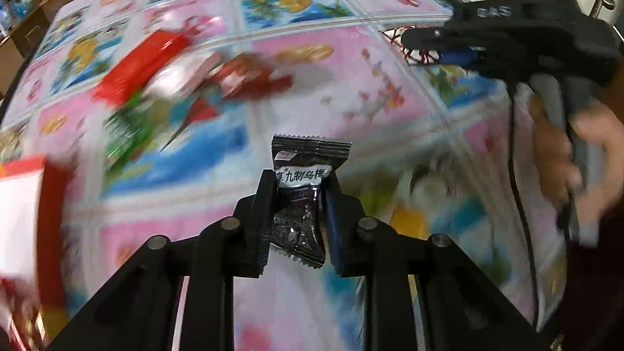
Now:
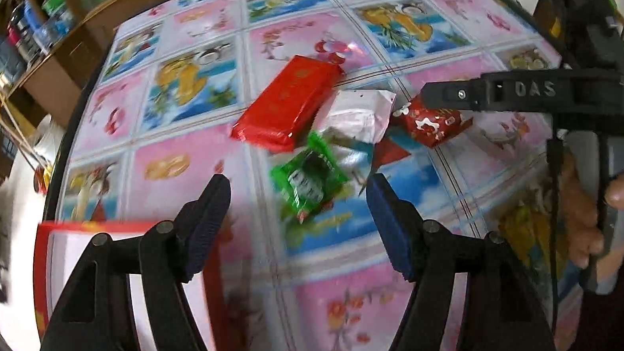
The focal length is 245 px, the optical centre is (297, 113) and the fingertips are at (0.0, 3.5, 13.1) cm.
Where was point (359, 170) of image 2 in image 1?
[171, 126]
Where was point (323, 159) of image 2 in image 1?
[134, 112]
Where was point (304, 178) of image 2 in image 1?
[116, 128]
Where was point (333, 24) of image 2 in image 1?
[211, 1]
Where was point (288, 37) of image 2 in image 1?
[169, 14]
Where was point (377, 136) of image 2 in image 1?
[184, 93]
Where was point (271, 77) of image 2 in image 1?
[133, 48]
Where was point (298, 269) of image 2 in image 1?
[106, 212]
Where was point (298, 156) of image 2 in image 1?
[118, 111]
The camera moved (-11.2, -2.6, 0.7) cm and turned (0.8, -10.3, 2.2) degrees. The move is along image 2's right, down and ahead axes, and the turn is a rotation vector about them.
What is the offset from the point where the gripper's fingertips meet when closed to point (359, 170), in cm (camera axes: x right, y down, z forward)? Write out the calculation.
In image 1: (171, 126)
Lens distortion: too large to triangulate
Depth ≈ 17.6 cm
Right of the camera ≈ 4.6 cm
Down from the camera ≈ 4.3 cm
From the fingertips = (right, down, depth) - fingertips = (4.6, 4.3, 17.6) - (0.0, 3.5, 13.1) = (4.6, 0.8, 4.5) cm
Between the fingers? no
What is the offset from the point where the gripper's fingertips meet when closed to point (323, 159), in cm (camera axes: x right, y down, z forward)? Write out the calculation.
In image 1: (134, 112)
Lens distortion: too large to triangulate
Depth ≈ 16.8 cm
Right of the camera = (x - centre x) · depth / focal length = (323 - 297) · 16.8 / 245 = 1.8 cm
Down from the camera = (y - centre y) · depth / focal length = (159 - 113) · 16.8 / 245 = 3.2 cm
From the fingertips = (right, down, depth) - fingertips = (1.8, 3.2, 16.8) - (0.0, 3.5, 13.1) = (1.8, -0.3, 3.7) cm
Between the fingers? no
